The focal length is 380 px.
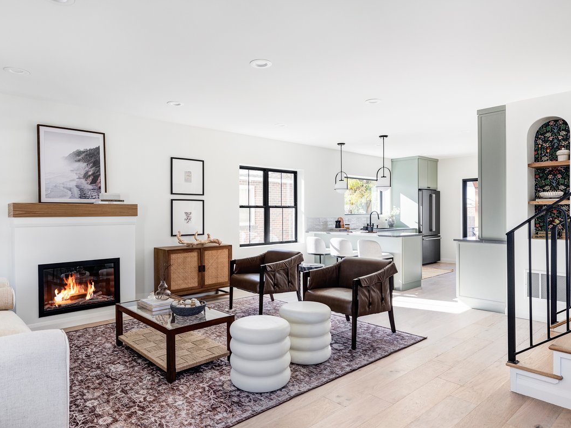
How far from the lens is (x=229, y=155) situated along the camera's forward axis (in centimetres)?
618

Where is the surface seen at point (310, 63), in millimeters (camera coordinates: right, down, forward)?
(210, -1290, 3288)

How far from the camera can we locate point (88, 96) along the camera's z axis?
4195 mm

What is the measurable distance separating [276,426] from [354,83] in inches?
121

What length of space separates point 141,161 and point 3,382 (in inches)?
155

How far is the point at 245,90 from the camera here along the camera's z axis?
4.00 m

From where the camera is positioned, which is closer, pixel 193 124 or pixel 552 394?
pixel 552 394

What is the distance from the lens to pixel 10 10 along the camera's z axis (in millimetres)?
2368

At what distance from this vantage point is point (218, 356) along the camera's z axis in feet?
10.3

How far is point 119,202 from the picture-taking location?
465 centimetres

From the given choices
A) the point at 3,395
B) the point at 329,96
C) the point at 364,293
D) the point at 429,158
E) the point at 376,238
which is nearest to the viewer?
the point at 3,395

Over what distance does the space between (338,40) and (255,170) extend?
4.01m

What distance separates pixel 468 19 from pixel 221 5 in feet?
5.32

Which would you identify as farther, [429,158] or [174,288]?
[429,158]

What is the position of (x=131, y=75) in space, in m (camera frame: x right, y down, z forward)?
(-1.44, -1.30, 3.54)

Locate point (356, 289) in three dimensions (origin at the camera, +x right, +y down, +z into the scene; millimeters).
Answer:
(639, 682, 3465)

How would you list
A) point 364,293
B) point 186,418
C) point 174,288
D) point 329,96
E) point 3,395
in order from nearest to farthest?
point 3,395 → point 186,418 → point 364,293 → point 329,96 → point 174,288

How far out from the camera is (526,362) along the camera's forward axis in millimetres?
2794

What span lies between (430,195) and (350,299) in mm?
6300

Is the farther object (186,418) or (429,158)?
(429,158)

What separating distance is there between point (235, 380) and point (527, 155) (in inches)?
160

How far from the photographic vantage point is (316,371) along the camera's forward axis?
119 inches

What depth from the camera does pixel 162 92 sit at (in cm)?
405
